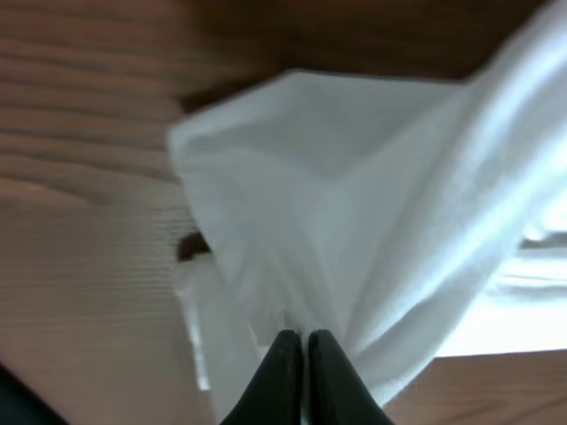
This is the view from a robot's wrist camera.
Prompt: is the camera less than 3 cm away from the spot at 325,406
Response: No.

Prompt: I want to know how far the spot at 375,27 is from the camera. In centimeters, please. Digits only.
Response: 17.5

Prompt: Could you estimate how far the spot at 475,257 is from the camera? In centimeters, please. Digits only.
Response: 22.9

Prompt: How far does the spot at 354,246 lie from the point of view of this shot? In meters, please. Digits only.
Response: 0.224

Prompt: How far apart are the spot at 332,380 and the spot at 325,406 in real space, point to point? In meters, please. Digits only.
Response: 0.005

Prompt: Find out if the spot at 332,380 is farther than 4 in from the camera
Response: No.

